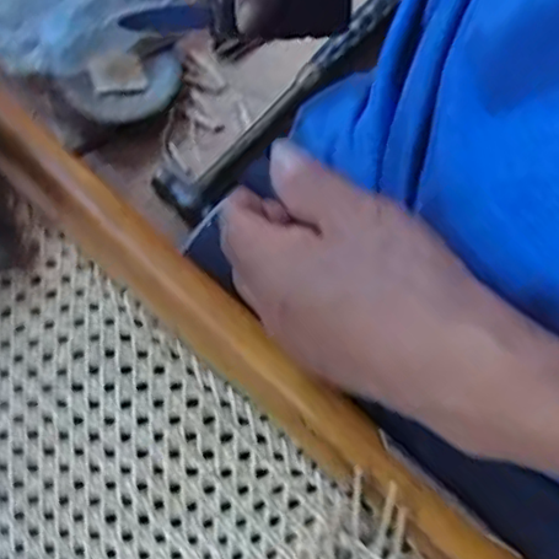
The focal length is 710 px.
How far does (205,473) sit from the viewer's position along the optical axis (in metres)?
0.374

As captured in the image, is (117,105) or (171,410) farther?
(117,105)

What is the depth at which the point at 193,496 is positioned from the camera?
0.372 meters

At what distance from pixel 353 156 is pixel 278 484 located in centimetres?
17.2

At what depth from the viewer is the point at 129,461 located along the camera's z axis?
37.8 centimetres

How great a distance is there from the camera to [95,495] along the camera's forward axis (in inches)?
14.76

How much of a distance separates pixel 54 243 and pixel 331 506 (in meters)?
0.214

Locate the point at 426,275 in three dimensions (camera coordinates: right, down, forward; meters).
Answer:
(0.048, 0.000, 0.253)

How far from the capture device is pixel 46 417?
384 millimetres

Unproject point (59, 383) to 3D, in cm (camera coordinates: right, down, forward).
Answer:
(-12.5, 5.9, 38.7)

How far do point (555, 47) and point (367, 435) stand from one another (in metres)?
0.194

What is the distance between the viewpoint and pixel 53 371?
1.277 ft

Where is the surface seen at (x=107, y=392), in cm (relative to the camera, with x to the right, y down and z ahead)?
(-9.7, 6.3, 38.5)

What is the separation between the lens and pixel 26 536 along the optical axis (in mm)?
372

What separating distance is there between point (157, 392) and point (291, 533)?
10.5cm

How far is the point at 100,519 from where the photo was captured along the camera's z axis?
1.221ft

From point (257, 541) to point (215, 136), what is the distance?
29.4 centimetres

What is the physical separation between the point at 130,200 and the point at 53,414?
18.5 centimetres

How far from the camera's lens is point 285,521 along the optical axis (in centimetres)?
36.6

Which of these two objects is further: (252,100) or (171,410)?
(252,100)
